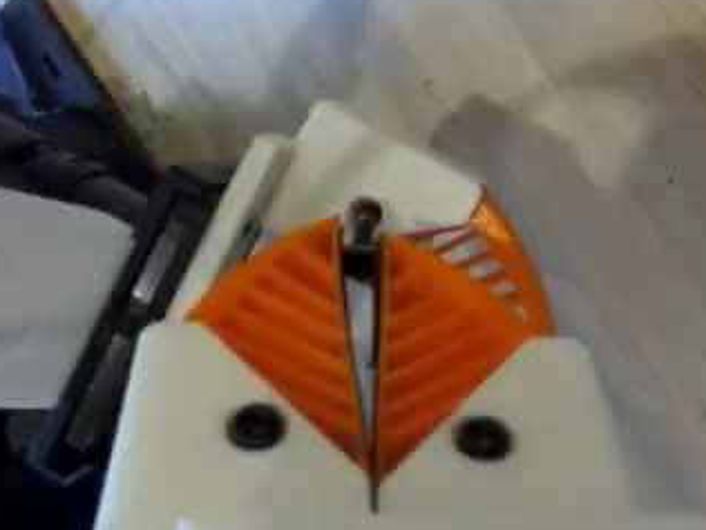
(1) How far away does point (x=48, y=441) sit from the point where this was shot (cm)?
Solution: roughly 23.8 cm
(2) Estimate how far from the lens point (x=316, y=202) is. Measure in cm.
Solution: roughly 21.9 cm
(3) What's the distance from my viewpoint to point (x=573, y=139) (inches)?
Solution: roughly 14.4 in
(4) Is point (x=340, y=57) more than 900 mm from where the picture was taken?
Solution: no
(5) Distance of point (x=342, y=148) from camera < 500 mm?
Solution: yes
